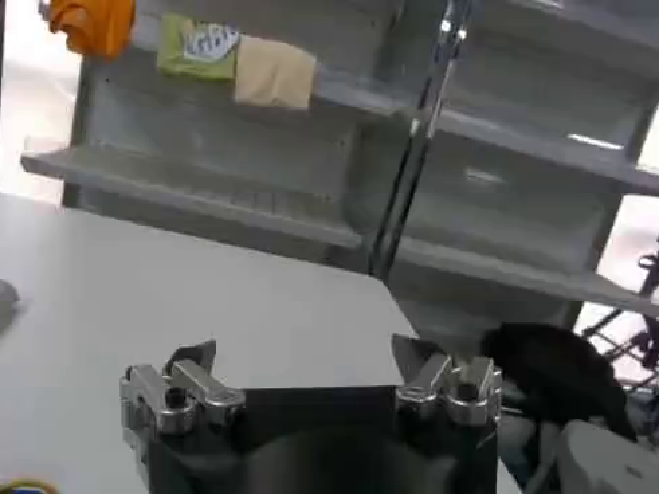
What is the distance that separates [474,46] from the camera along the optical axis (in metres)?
1.485

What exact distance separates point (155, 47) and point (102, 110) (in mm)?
477

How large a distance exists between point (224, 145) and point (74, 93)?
527mm

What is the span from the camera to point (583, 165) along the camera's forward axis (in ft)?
4.293

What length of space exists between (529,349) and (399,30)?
1092mm

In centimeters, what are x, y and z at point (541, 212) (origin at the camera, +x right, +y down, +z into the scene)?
(77.2, -12.4, 168.6)

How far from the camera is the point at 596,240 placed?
1.742 metres

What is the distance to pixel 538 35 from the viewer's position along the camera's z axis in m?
1.417

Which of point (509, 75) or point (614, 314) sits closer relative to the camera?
point (509, 75)

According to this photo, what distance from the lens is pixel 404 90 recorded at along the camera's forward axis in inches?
46.89

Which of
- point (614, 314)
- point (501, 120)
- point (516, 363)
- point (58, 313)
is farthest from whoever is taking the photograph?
point (614, 314)

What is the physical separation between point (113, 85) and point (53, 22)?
391 millimetres

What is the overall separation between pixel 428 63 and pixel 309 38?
0.563m

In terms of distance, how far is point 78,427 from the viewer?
0.255m

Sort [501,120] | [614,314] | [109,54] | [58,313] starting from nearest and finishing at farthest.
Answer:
[58,313], [109,54], [501,120], [614,314]

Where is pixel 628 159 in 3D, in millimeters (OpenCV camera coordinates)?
(1080, -317, 1689)

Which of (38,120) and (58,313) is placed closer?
(58,313)

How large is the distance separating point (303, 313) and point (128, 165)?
99.6 centimetres

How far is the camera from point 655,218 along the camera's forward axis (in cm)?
175.4

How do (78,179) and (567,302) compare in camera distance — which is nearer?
(78,179)

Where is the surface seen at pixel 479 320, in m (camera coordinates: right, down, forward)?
(0.555, 0.273, 1.693)

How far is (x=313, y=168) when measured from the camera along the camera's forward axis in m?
1.551

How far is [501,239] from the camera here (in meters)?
1.695
